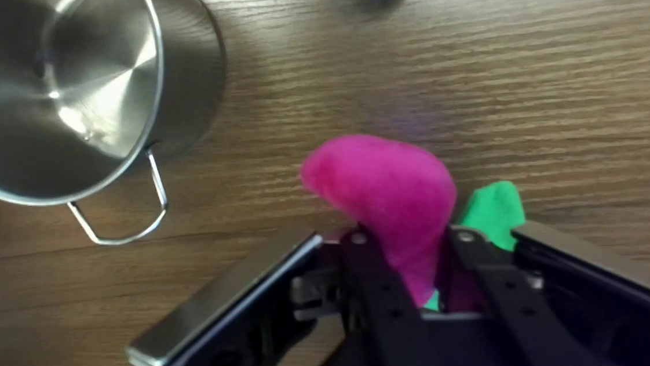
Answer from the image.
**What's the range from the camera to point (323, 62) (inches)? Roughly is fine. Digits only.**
7

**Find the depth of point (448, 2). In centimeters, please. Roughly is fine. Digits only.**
18

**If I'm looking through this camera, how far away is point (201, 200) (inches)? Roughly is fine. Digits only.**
8

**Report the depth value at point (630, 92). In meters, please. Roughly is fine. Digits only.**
0.17

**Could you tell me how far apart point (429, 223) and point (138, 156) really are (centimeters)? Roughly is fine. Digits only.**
10

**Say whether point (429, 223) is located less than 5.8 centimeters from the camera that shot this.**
no

